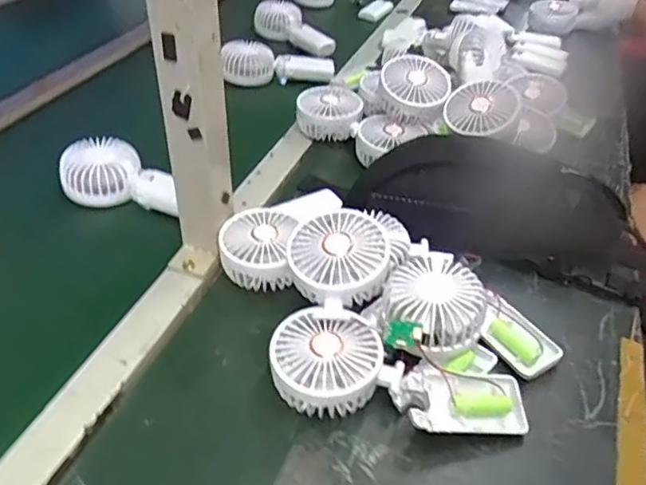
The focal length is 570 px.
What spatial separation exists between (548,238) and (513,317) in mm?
124

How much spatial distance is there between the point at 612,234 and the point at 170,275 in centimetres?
43.9

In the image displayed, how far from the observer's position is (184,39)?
438 millimetres

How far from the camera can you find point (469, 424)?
16.69 inches

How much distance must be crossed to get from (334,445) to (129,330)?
0.203 meters

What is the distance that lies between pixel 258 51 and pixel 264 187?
1.022ft

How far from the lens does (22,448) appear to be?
407 millimetres

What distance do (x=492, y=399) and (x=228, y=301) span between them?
250mm

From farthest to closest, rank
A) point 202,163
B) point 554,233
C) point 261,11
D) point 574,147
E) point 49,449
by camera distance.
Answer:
point 261,11 > point 574,147 > point 554,233 > point 202,163 > point 49,449

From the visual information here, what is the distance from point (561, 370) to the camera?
484mm

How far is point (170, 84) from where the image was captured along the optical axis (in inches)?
18.29

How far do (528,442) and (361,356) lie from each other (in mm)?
140

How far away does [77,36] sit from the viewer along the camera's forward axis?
1.256 m

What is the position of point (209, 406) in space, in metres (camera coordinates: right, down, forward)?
(-0.090, 0.130, 0.454)

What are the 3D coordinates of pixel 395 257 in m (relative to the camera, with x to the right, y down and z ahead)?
(0.068, 0.014, 0.536)

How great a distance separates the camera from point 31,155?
76.3 centimetres

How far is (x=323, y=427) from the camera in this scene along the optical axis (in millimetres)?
441

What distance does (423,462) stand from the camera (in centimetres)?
42.2

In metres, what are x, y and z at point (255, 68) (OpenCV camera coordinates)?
(-0.104, -0.269, 0.882)

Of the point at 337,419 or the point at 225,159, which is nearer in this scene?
the point at 337,419

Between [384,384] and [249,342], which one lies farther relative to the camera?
[249,342]

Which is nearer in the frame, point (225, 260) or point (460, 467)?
point (460, 467)

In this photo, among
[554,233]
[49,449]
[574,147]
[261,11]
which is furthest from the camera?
[261,11]
